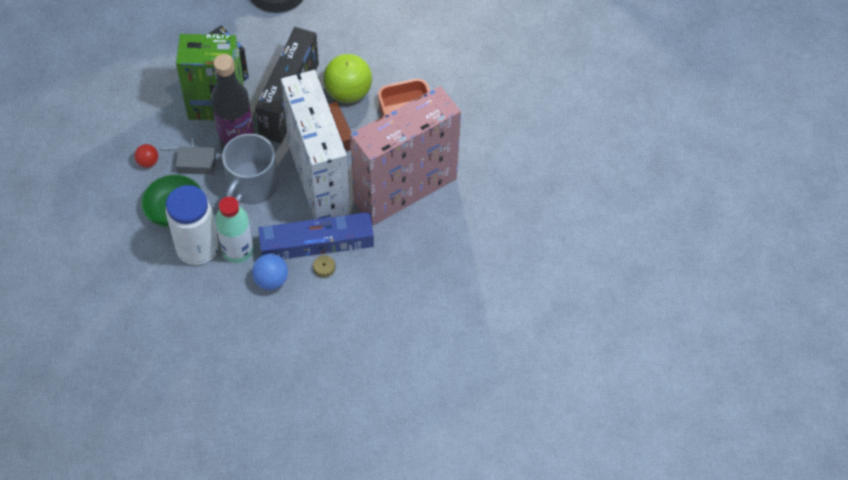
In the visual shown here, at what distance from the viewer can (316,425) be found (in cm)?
223.3

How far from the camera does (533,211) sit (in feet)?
7.953

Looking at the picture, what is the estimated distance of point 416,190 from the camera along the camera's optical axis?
7.868ft

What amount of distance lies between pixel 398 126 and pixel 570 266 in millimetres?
368

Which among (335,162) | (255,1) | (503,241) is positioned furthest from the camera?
(255,1)

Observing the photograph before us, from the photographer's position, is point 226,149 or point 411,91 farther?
point 411,91

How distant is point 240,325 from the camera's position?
2314 millimetres

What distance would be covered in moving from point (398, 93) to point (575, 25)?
0.349 metres

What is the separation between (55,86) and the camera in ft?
8.311

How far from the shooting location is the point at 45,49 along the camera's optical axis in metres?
2.572

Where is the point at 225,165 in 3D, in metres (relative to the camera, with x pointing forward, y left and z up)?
(2.360, 0.318, 0.120)

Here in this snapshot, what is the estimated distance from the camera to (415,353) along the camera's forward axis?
90.33 inches

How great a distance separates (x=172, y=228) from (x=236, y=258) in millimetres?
127

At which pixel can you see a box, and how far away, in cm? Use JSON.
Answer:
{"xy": [317, 236], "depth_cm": 235.1}

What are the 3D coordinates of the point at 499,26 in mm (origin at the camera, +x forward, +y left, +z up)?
(2611, -134, 379)

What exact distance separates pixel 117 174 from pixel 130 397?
40.6 centimetres

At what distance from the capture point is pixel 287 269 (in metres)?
2.326
